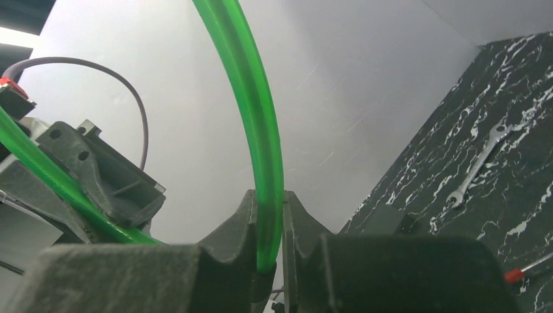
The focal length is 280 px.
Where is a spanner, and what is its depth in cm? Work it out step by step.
Pixel: (500, 130)
Edge pixels: (452, 203), (504, 125)
Apparent size = sqrt((504 - 452)**2 + (203 - 125)**2) = 94 px
True size ~ 17.0 cm
Distance from the camera = focal length * true size / apparent size = 280 * 17.0 / 94 = 50.6 cm
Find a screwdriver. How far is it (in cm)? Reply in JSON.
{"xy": [515, 275], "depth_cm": 35.5}
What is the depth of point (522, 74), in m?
0.544
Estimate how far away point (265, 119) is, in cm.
10.4
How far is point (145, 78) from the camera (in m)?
0.738
